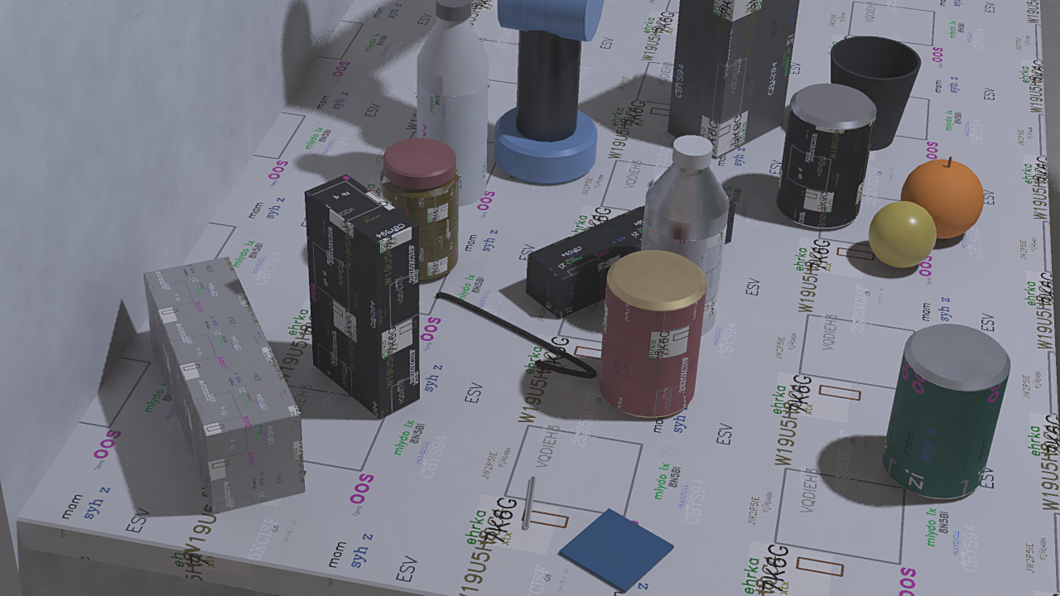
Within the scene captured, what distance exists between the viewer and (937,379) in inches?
47.64

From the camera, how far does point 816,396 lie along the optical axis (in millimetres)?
1360

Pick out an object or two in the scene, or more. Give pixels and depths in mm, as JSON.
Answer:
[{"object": "box", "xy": [363, 294], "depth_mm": 1265}, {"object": "bottle", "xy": [455, 94], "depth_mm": 1488}]

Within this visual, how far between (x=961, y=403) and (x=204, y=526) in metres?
0.53

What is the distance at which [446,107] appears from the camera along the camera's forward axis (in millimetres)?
1495

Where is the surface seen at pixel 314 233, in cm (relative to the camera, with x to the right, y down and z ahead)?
(-15.8, -4.7, 128.7)

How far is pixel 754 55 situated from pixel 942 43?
1.083ft

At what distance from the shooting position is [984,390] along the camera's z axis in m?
1.21

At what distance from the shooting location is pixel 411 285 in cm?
127.1

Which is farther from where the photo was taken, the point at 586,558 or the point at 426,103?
the point at 426,103

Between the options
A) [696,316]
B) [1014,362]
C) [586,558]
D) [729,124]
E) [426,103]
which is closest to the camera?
[586,558]

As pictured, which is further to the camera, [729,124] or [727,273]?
[729,124]

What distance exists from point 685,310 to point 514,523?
198 millimetres

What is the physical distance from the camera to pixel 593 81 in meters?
1.75

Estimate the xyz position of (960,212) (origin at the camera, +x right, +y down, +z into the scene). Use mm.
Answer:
(368, -73, 1502)

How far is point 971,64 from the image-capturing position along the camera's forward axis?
1.80m

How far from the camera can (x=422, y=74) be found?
1.49m

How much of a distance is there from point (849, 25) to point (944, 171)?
396 millimetres
